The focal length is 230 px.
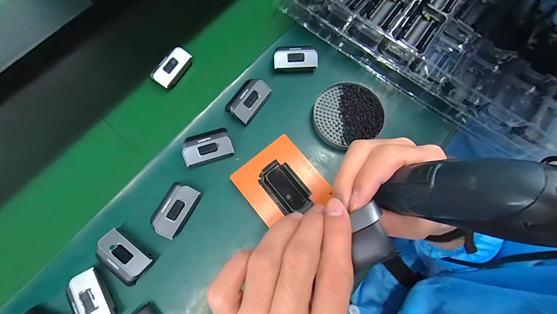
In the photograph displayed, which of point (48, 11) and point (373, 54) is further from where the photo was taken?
point (48, 11)

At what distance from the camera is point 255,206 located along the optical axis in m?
0.34

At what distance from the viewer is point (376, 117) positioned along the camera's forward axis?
15.01 inches

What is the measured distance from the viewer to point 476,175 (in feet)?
0.37

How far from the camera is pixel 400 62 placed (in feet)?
1.27

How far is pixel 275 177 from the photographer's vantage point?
0.37 metres

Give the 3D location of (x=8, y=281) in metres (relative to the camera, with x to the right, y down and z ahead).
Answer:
(-0.542, 0.249, 0.470)

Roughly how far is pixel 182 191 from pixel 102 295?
0.547 ft

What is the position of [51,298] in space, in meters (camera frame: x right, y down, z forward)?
(-0.315, 0.195, 0.325)

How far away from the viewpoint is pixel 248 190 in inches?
13.84

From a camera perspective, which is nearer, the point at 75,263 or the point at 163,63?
the point at 75,263

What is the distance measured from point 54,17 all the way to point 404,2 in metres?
0.76

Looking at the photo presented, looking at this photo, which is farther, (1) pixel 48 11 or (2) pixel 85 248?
(1) pixel 48 11

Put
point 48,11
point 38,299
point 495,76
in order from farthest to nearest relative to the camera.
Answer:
point 48,11, point 495,76, point 38,299

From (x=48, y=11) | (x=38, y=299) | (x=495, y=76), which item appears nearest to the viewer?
(x=38, y=299)

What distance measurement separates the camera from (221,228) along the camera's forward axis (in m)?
0.36

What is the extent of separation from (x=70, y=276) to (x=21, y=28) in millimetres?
589

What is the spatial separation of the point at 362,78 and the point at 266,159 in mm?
242

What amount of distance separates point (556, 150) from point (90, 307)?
2.226 ft

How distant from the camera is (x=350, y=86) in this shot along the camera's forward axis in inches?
15.64

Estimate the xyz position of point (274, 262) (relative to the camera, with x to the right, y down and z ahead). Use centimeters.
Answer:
(-0.2, 5.6, 12.4)

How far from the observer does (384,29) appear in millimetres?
377

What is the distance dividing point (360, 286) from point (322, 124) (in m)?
0.32
